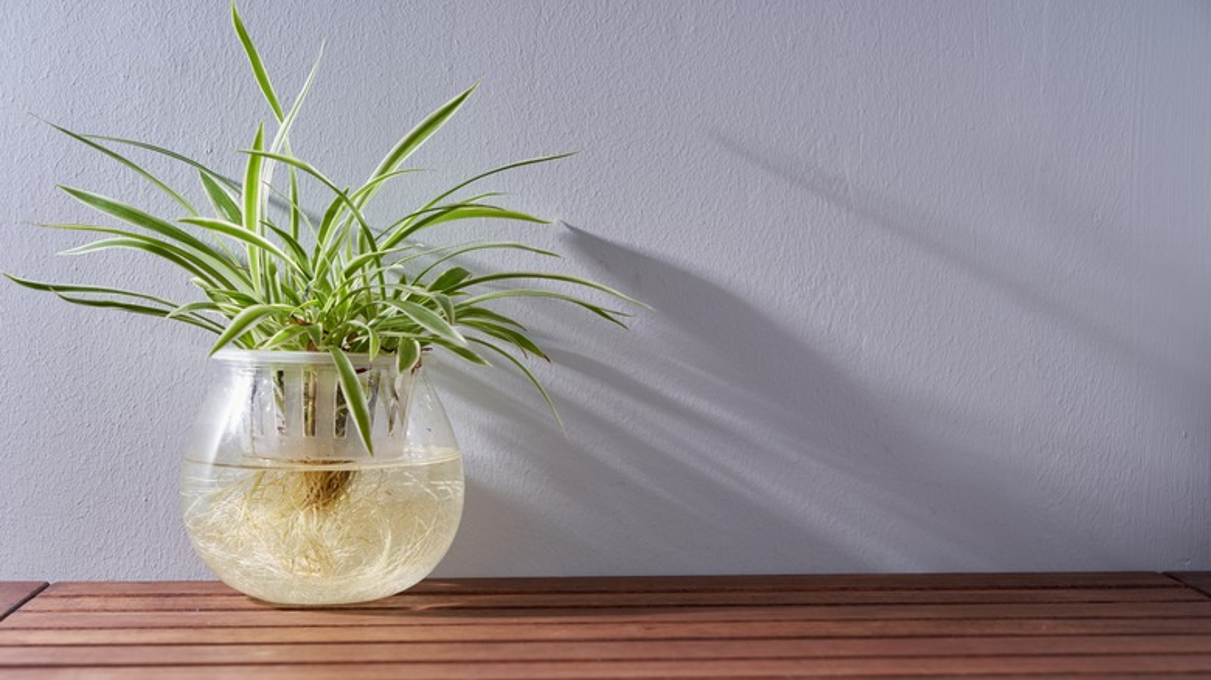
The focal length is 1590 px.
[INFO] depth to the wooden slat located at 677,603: 0.827 meters
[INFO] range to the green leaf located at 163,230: 0.788 meters
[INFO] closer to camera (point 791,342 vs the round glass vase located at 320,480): The round glass vase located at 320,480
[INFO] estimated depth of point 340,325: 0.784 meters
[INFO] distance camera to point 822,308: 0.899 meters
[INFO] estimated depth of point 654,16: 0.889 meters
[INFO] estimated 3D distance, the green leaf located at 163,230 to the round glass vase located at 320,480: 0.147 meters
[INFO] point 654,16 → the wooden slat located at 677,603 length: 0.324 meters
